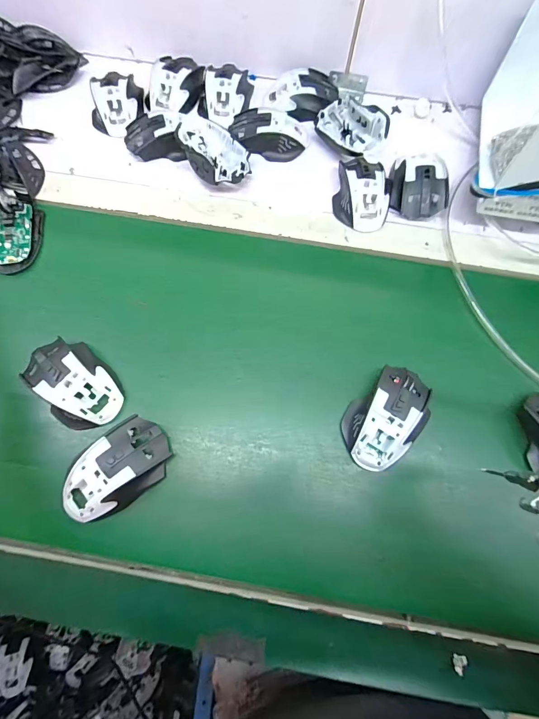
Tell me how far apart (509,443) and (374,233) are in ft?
0.99

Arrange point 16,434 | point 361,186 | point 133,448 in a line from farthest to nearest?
1. point 361,186
2. point 16,434
3. point 133,448

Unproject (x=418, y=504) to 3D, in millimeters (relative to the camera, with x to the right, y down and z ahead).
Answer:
(209, 204, 481)

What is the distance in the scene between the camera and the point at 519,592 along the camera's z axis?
1.257 feet

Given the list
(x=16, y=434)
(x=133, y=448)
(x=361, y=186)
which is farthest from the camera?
(x=361, y=186)

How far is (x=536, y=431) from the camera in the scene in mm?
369

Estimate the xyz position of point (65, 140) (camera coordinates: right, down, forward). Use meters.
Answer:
(-0.300, -0.321, 0.503)

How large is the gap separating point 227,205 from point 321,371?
0.26m

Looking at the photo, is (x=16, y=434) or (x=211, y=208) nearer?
(x=16, y=434)

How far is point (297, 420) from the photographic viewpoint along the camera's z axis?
1.310 ft

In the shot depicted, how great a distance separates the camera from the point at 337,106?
1.637 feet

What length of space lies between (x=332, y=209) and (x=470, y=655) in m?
0.51

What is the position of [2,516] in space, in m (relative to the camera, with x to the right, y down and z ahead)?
(-0.287, 0.169, 0.369)

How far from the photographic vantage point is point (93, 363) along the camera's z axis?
1.251 feet

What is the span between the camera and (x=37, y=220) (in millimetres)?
456

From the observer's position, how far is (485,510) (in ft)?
1.34

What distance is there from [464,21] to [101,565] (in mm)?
776

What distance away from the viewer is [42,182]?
0.48 meters

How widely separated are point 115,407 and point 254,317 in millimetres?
193

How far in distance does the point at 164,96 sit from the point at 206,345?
0.39 m

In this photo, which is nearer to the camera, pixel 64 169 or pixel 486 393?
pixel 486 393

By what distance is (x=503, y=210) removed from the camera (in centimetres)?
43.0

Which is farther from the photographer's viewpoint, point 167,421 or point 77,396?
point 167,421
